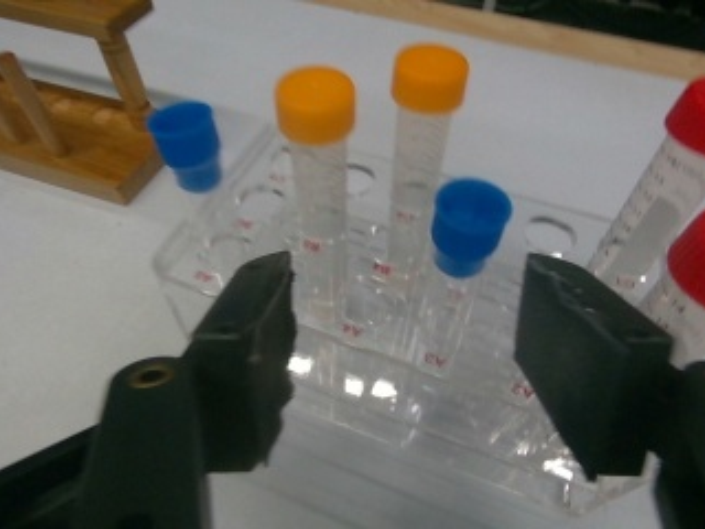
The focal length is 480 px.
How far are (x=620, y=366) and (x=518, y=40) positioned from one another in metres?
0.432

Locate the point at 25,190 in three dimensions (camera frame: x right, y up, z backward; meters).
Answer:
(-0.183, 0.041, -0.268)

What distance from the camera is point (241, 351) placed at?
0.068 metres

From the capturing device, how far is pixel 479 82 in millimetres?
346

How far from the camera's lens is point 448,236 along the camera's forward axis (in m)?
0.101

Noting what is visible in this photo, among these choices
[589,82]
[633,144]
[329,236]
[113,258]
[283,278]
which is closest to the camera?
[283,278]

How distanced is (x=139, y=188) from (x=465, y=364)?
0.213 meters

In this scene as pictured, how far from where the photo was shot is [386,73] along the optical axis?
35.1 cm

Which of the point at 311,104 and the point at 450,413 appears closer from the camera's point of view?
the point at 311,104

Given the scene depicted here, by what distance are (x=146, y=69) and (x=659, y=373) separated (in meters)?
0.377

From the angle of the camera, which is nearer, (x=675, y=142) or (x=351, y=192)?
(x=675, y=142)

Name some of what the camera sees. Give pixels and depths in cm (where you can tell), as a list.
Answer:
- blue-capped tube (468, 236): 9.8 cm
- clear rack (217, 281)

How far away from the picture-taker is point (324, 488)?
0.174 m

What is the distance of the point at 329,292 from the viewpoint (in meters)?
0.146

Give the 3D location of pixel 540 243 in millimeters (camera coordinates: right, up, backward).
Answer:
(98, 11, -247)

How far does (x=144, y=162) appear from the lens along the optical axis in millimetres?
265

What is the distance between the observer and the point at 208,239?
0.507 feet

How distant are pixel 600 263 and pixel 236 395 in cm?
13.2
